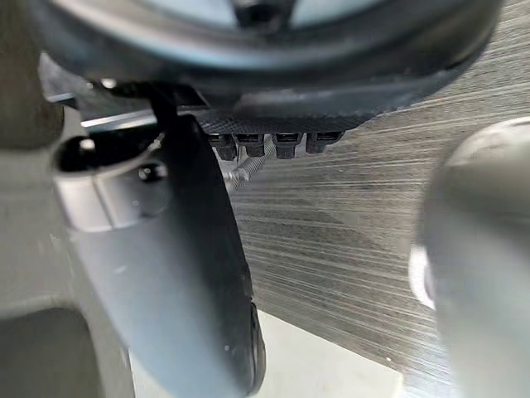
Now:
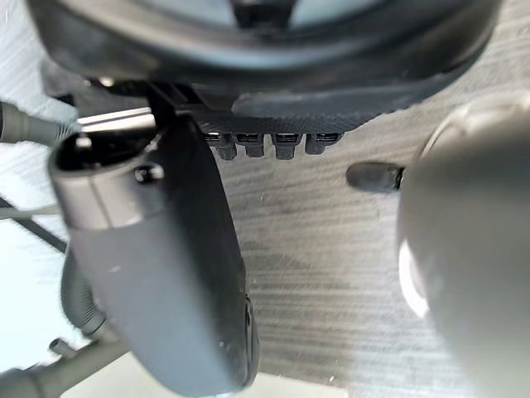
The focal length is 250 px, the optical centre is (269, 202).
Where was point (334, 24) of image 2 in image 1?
on the gripper
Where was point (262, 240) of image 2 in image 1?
[337, 216]
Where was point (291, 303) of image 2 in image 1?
[358, 280]
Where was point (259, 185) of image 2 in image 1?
[340, 162]
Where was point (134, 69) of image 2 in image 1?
on the gripper
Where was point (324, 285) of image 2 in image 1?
[395, 270]
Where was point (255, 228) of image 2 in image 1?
[331, 203]
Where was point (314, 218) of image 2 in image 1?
[395, 201]
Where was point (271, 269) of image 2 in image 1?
[341, 244]
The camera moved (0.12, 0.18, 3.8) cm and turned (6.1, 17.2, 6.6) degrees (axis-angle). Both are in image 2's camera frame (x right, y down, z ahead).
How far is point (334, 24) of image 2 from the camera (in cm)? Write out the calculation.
In image 1: it moves with the camera, so can't triangulate
Estimated depth ≈ 4.1 cm
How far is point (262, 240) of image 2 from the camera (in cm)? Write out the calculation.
In image 1: (337, 216)
Lens distortion: small
Without the rotation = (337, 216) rotated by (-6.1, -17.2, -6.6) degrees = (263, 239)
Shift in x = 263 − 262 = 1 px, too small to triangulate
Estimated depth ≈ 68.1 cm
